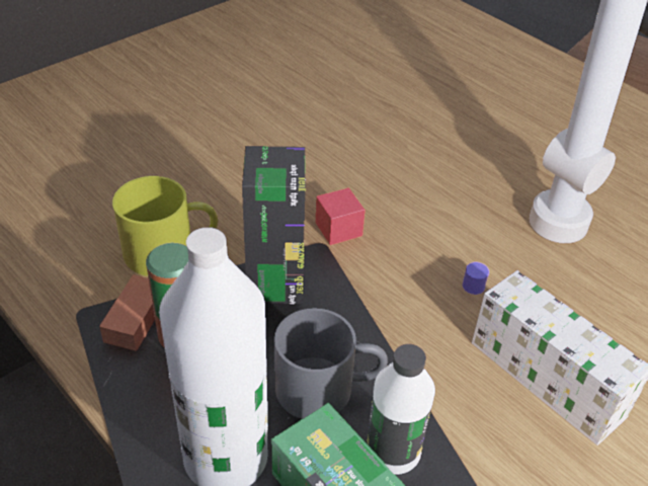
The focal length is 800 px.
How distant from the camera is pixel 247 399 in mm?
713

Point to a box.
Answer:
(559, 356)

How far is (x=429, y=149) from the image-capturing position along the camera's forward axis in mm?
1235

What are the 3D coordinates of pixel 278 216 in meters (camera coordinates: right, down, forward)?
(-0.050, -0.030, 0.889)

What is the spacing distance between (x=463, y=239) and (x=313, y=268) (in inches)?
8.46

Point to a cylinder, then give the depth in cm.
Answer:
(475, 277), 99.8 cm

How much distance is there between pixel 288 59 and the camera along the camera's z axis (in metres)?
1.409

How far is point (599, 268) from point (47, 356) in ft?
2.320

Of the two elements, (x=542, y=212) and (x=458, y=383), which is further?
(x=542, y=212)

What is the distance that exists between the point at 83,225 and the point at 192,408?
0.462 m

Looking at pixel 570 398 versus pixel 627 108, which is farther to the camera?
pixel 627 108

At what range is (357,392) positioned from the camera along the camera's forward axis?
35.46 inches

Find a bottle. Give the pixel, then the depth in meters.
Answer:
(217, 365), 0.660 meters

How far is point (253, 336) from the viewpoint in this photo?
0.664 metres

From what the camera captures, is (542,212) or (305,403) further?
(542,212)

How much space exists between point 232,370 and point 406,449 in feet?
0.741

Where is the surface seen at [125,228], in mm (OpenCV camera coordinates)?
(-243, -18, 974)

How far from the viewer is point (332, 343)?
0.902m

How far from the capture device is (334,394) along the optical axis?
2.784 ft

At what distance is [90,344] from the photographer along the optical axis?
93.5 cm
